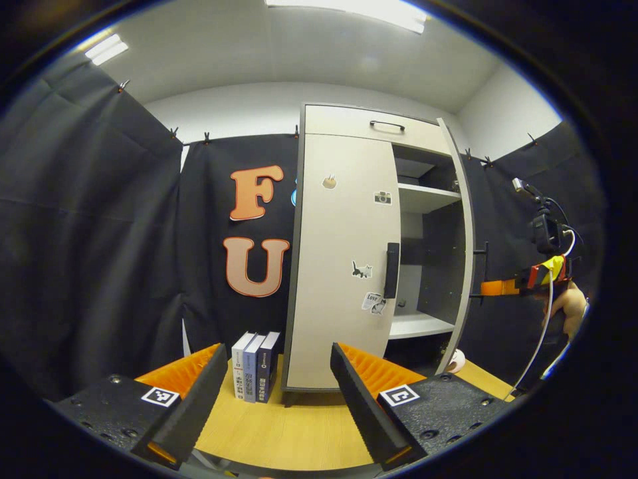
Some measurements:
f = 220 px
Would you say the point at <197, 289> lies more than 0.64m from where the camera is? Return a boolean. true
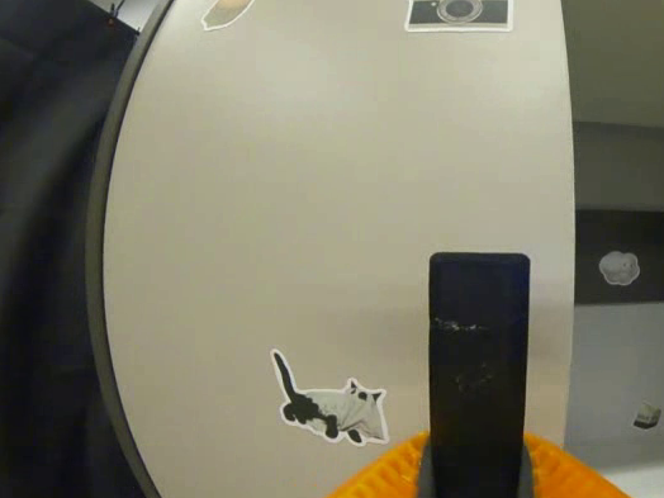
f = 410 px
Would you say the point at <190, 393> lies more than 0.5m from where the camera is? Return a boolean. false
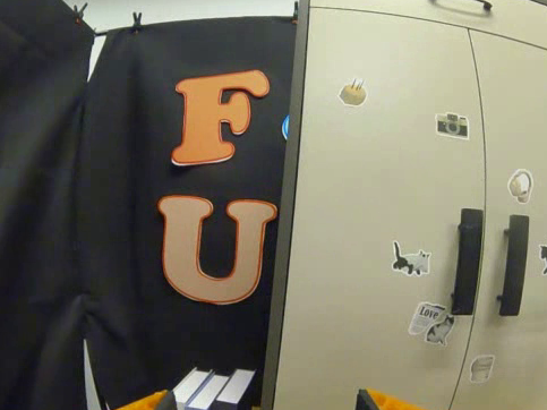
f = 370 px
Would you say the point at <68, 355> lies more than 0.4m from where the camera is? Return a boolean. true
